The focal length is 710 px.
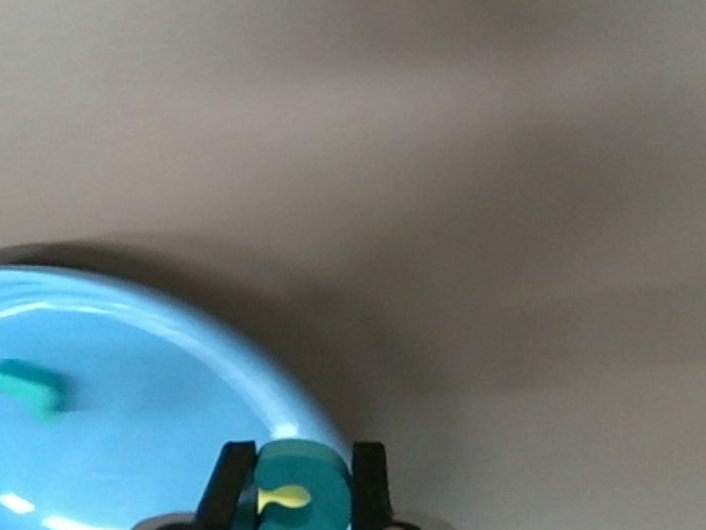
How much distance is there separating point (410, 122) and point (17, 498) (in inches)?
8.14

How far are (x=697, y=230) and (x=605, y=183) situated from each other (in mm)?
30

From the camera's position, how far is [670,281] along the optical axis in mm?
202

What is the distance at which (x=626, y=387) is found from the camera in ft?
0.72

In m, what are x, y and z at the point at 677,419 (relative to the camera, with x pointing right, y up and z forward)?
(0.102, -0.048, 0.224)

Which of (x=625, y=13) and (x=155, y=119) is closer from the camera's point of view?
(x=625, y=13)

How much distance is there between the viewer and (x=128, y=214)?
21.3 centimetres

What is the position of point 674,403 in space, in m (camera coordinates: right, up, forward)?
(0.099, -0.042, 0.221)

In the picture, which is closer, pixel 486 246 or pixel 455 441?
pixel 486 246

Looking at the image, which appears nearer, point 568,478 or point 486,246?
point 486,246

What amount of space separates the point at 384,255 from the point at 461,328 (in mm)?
33

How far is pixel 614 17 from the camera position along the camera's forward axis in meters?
0.17

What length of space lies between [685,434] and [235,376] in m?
0.14

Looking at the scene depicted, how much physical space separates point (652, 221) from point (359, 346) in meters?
0.09

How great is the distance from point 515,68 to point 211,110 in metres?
0.08

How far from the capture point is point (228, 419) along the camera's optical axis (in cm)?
23.7

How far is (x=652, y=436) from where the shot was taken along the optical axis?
228mm

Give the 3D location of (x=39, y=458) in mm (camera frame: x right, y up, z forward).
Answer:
(-114, -70, 259)

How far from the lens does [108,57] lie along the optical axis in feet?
0.63

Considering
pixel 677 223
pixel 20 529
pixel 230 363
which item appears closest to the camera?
pixel 677 223

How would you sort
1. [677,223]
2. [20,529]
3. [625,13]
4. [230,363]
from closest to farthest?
[625,13]
[677,223]
[230,363]
[20,529]

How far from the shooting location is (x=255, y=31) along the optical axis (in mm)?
183

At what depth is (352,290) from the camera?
0.709 ft
